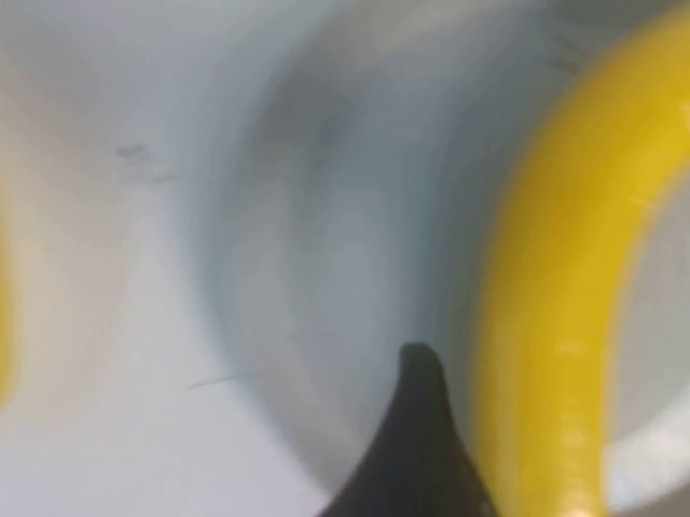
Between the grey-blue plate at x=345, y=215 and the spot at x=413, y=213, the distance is 2.4 centimeters.
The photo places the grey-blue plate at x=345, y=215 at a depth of 22.3 centimeters.
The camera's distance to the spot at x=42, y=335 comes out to 22.2 centimeters.
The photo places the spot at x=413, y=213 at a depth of 22.6 centimeters.
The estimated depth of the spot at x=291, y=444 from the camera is 22.9 centimeters.
